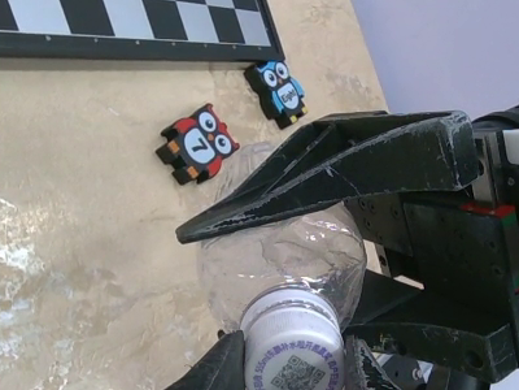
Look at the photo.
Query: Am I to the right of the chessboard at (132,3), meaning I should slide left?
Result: Yes.
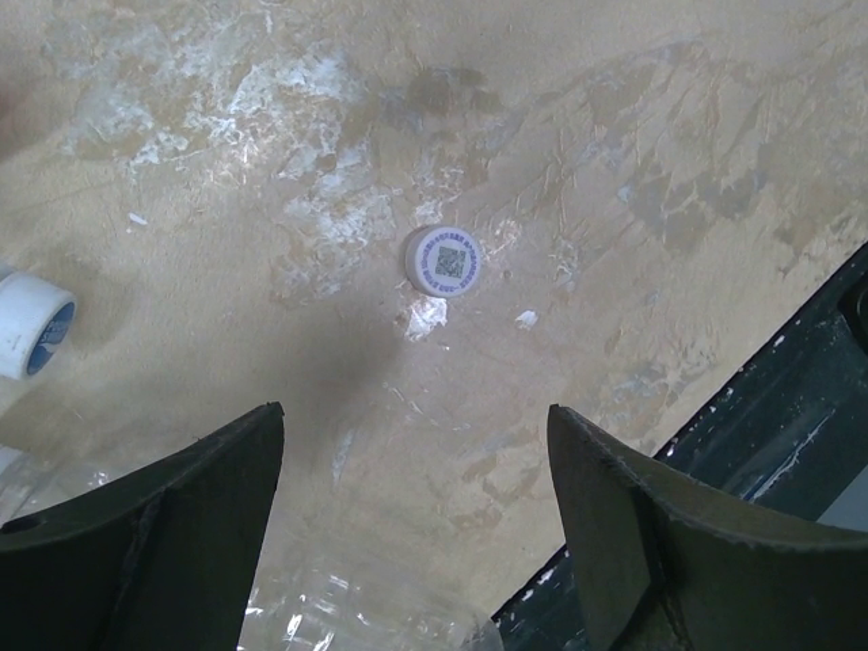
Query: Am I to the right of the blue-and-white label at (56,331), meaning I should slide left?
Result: Yes.
